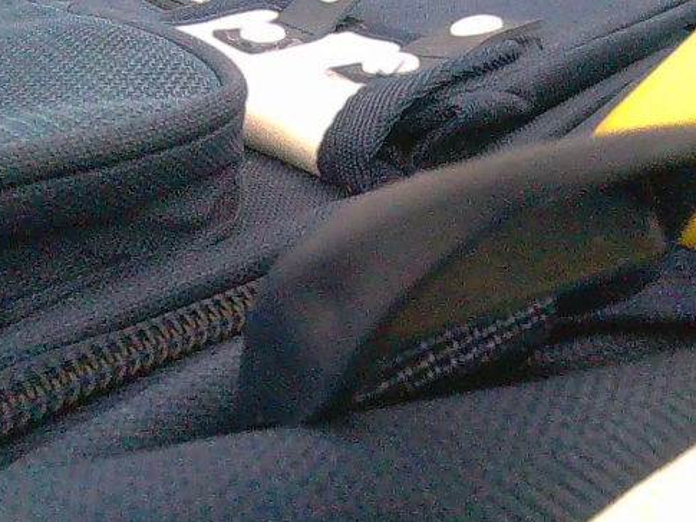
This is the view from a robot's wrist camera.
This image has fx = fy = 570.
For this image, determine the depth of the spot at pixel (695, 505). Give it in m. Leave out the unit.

0.192

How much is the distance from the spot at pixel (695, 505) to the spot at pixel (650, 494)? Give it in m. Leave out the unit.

0.016

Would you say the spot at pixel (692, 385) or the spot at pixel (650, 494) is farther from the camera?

spot at pixel (650, 494)

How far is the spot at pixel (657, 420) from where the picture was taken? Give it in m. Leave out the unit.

0.041

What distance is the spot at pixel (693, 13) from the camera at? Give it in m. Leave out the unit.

0.153

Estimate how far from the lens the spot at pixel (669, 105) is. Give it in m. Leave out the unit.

0.052

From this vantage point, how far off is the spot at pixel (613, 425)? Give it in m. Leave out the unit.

0.041

